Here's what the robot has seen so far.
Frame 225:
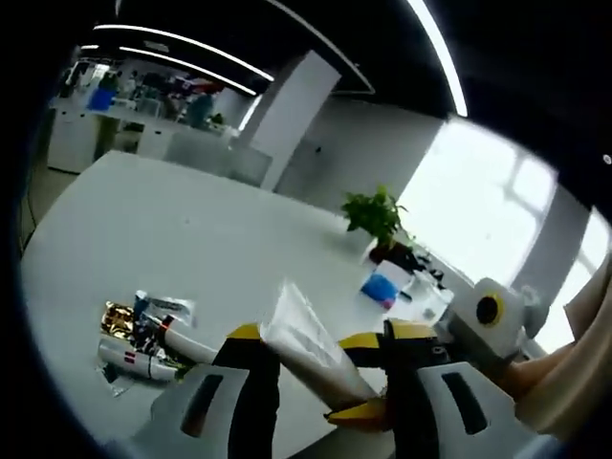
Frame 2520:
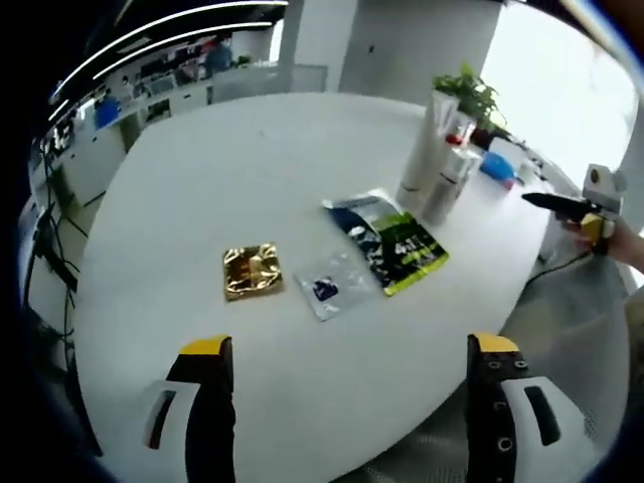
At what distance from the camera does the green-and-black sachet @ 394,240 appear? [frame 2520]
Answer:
0.27 m.
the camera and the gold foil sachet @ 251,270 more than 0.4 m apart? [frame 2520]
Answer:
No.
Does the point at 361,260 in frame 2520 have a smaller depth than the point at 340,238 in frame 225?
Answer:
Yes.
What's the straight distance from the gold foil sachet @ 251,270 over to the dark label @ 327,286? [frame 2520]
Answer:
0.08 m.
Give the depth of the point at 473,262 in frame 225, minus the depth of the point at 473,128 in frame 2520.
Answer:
1.00 m.
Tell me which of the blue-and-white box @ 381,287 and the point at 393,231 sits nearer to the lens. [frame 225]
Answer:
The blue-and-white box @ 381,287.
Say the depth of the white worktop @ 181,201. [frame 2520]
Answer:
0.26 m.
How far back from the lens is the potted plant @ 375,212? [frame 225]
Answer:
1.01 m.
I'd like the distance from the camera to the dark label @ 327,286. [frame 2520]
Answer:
0.22 m.
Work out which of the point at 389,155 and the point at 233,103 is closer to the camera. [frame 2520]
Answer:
The point at 389,155.
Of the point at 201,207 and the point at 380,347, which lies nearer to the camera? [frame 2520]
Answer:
The point at 380,347.
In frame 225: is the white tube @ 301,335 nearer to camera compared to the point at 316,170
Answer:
Yes.
